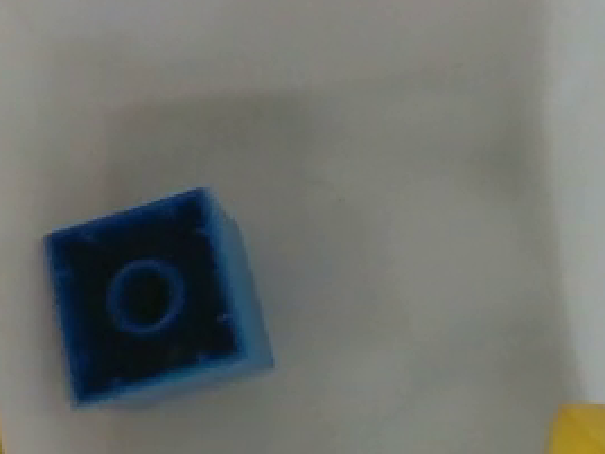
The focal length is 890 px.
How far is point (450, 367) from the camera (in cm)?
19.0
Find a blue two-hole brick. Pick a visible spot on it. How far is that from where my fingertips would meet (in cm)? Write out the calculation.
Where the fingertips would meet: at (274, 447), depth ≈ 9.3 cm
Blue two-hole brick: at (161, 317), depth ≈ 16.3 cm
Ahead = object depth - fingertip depth = 16.3 - 9.3 = 7.0 cm
Right of the fingertips ≈ -2.0 cm
Down from the fingertips ≈ 0.3 cm
Total distance = √(ahead² + right² + down²) = √(7.0² + (-2.0)² + 0.3²) = 7.3 cm
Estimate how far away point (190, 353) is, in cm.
16.2
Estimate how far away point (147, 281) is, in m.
0.165
